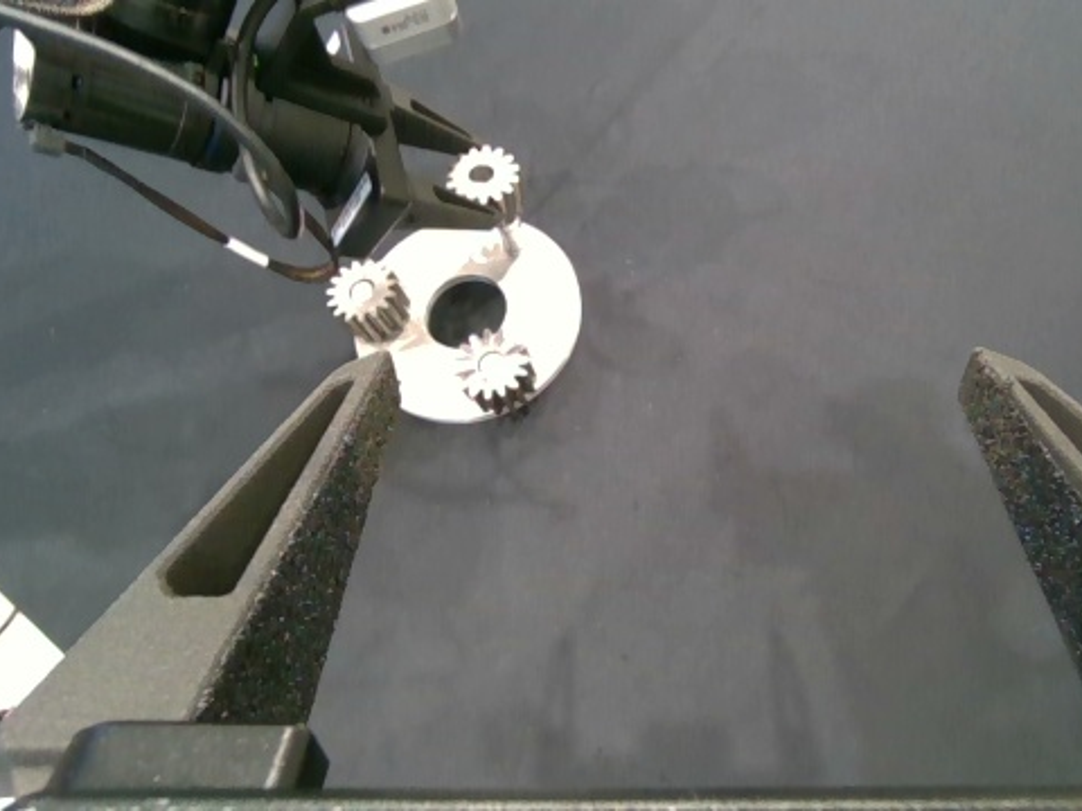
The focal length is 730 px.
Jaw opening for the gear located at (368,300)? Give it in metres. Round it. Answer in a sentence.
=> The real-world width of the gear located at (368,300) is close to 0.05 metres.
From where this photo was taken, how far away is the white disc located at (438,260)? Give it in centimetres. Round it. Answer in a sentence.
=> The white disc located at (438,260) has a depth from the camera of 45 centimetres.
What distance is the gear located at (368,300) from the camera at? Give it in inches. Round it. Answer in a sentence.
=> Along the camera's viewing axis, the gear located at (368,300) is 16 inches out.
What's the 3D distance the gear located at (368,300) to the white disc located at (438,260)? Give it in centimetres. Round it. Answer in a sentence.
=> The Euclidean distance from the gear located at (368,300) to the white disc located at (438,260) measures 7 centimetres.
